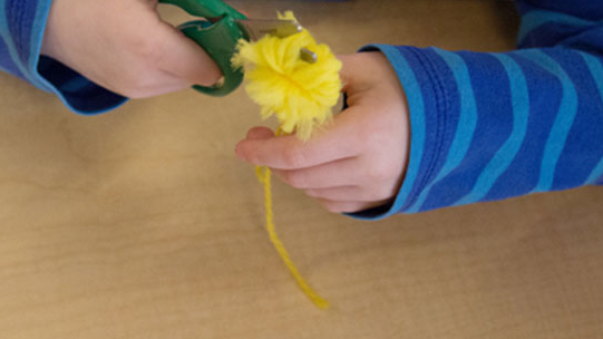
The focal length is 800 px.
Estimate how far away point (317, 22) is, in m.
0.58
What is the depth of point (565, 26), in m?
0.56
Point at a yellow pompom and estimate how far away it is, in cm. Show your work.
Position in the image: (291, 79)
Edges: (244, 40), (329, 119)
Size in the image = sqrt((329 - 244)^2 + (119 - 40)^2) = 116 px
Actual size: about 5.3 cm
Distance from the camera = focal length * actual size / size in the image = 800 * 5.3 / 116 = 36.6 cm
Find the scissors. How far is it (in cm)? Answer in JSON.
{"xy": [211, 11], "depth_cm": 40.6}
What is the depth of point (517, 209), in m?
0.54
